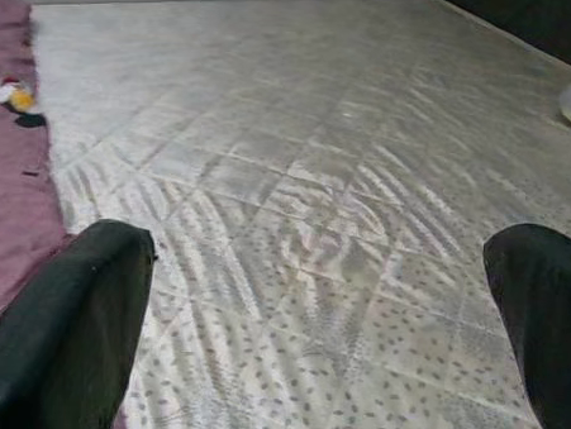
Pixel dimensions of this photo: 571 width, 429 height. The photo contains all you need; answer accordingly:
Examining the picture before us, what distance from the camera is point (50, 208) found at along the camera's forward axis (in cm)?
61.5

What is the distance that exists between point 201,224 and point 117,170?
0.17 metres

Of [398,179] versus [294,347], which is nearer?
[294,347]

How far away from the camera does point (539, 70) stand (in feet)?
4.08

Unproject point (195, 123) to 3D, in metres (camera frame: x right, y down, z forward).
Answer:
(-0.149, -0.151, 0.855)

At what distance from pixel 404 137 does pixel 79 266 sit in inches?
34.40

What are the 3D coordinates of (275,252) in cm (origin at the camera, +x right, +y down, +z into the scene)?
(-1.2, 4.7, 64.0)

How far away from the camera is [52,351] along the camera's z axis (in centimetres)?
6.2

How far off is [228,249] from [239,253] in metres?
0.01

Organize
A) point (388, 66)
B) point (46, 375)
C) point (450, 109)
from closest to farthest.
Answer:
point (46, 375)
point (450, 109)
point (388, 66)

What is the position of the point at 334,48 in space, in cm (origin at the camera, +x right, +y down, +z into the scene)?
(11.4, -38.2, 118.6)

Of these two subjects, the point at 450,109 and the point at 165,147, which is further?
the point at 450,109

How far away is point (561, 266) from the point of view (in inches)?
3.19

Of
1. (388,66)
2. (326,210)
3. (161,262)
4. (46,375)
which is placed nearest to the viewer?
(46,375)

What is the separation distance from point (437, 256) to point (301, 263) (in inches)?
7.07

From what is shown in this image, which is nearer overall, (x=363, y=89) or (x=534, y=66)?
(x=363, y=89)

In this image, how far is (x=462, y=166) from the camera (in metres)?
0.85

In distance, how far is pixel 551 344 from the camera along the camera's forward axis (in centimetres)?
8.3

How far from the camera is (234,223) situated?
674mm

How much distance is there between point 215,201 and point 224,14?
2.465 feet

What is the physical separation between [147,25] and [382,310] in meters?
0.89

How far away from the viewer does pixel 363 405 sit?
0.49 meters

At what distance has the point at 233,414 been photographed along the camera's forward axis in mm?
471
